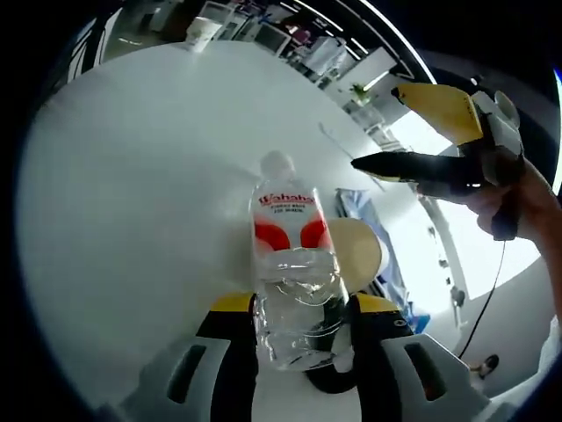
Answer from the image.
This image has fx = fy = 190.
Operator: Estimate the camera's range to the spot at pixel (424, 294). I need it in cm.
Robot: 40.9cm
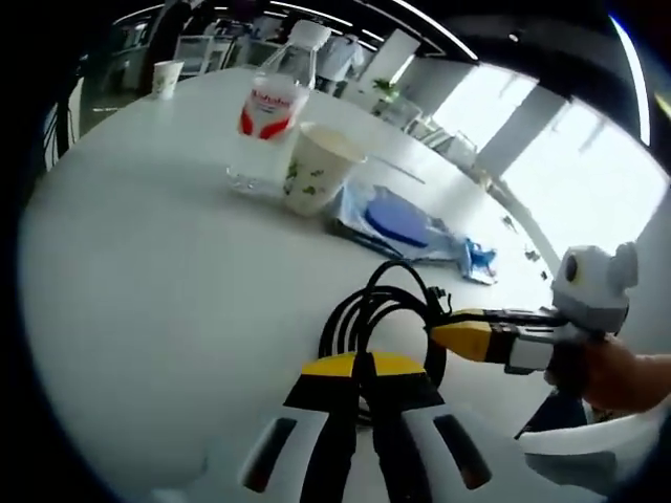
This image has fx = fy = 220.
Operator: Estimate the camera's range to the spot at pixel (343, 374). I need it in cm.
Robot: 8.5cm
